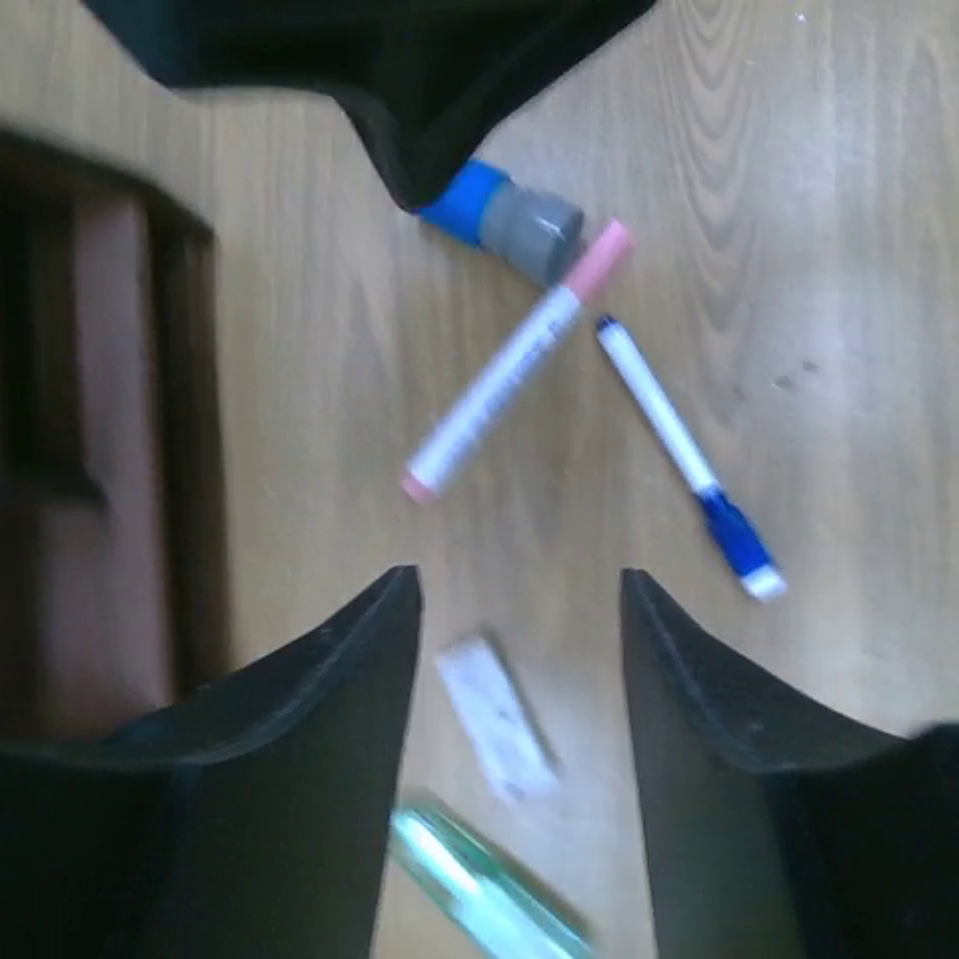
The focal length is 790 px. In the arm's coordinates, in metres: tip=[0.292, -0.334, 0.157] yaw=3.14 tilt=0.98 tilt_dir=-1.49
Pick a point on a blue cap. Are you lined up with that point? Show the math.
Blue cap: pixel (460, 210)
Going straight down, the gripper lands at: (579, 578)
Gap right in the picture ≈ -0.038 m
Gap up in the picture ≈ 0.126 m
Picture right, in the arm's axes = (cos(yaw), sin(yaw)) = (cos(3.14), sin(3.14)) = (-1.000, 0.002)
Picture up, in the arm's axes = (-sin(yaw), cos(yaw)) = (-0.002, -1.000)
Move = gap right · picture right + gap up · picture up = -0.038 · (-1.000, 0.002) + 0.126 · (-0.002, -1.000) = (0.038, -0.126) m
Goal = tip + move = (0.292, -0.334) + (0.038, -0.126) = (0.330, -0.460) m
Length of the move = √(0.038² + (-0.126)²) = 0.132 m
Lined up (within 0.02 m)? 0.132 ≥ 0.02, so no
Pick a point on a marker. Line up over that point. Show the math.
Marker: pixel (456, 438)
Going straight down, the gripper lands at: (579, 578)
Gap right in the picture ≈ -0.043 m
Gap up in the picture ≈ 0.050 m
Picture right, in the arm's axes = (cos(yaw), sin(yaw)) = (cos(3.14), sin(3.14)) = (-1.000, 0.002)
Picture up, in the arm's axes = (-sin(yaw), cos(yaw)) = (-0.002, -1.000)
Move = gap right · picture right + gap up · picture up = -0.043 · (-1.000, 0.002) + 0.050 · (-0.002, -1.000) = (0.043, -0.050) m
Goal = tip + move = (0.292, -0.334) + (0.043, -0.050) = (0.335, -0.384) m
Length of the move = √(0.043² + (-0.050)²) = 0.066 m
Lined up before the move (within 0.02 m)? 0.066 ≥ 0.02, so no
